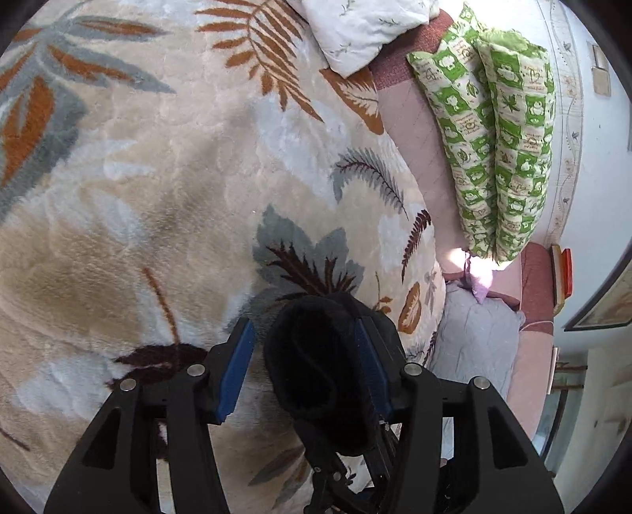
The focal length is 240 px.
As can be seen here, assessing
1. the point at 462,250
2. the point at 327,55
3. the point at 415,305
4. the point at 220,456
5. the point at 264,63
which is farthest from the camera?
the point at 462,250

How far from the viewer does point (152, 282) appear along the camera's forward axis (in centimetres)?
9.6

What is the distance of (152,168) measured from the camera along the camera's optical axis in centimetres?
9.2

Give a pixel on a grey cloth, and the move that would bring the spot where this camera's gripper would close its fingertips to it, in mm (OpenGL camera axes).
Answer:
(474, 348), offset (547, -252, -470)

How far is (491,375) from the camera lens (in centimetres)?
55.4

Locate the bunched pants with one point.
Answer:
[316,380]

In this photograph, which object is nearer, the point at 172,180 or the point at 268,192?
the point at 172,180

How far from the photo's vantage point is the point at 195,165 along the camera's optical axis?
111 millimetres

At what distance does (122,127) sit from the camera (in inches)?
2.99

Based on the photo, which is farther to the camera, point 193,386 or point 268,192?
point 268,192

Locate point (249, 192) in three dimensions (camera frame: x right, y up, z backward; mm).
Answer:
(-34, 41, -144)

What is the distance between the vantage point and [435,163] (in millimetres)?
387

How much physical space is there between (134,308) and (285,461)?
0.657 feet

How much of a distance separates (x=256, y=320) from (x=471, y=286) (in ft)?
2.668

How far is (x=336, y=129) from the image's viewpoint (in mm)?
223

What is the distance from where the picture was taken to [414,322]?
46.6 centimetres

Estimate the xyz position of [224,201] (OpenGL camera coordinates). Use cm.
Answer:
(-4.5, 3.2, -13.0)

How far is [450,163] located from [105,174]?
457mm

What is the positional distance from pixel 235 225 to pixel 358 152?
0.194 meters
